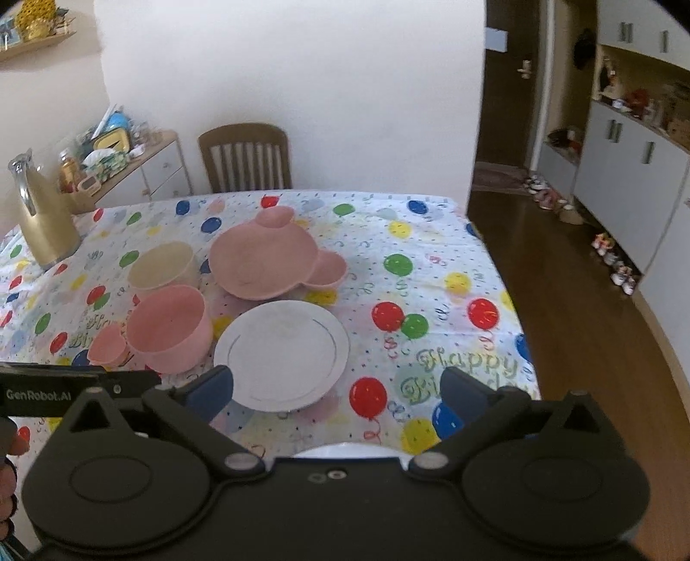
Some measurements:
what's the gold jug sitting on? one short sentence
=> The gold jug is on the table with the patterned cloth.
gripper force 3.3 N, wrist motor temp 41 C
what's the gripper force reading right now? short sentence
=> The gripper force reads 3.3 N.
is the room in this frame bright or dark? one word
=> Bright
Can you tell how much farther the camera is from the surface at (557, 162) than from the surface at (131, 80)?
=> Around 110 centimetres.
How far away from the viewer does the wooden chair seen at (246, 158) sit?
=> Around 124 centimetres.
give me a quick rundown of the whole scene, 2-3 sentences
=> A table with a balloon-print birthday cloth holds pink and cream bowls, white plates and a gold jug. Behind it are a brown chair and a white cabinet with clutter on top. On the right, a hallway with white cupboards and shoes on the floor leads to a dark door.
